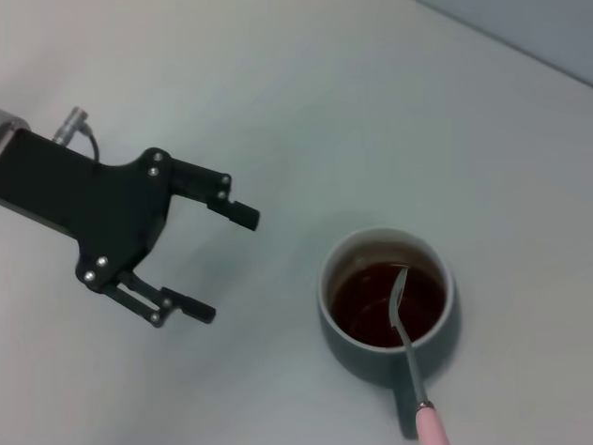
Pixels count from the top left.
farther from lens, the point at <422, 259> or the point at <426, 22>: The point at <426, 22>.
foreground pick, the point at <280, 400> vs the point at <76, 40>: The point at <280, 400>.
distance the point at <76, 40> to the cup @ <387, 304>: 437 mm.
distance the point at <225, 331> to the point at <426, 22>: 334 mm.
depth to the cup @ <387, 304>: 409 mm.
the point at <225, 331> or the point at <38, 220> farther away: The point at <225, 331>.
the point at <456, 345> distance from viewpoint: 393 mm.
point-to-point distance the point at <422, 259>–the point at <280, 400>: 140 mm.
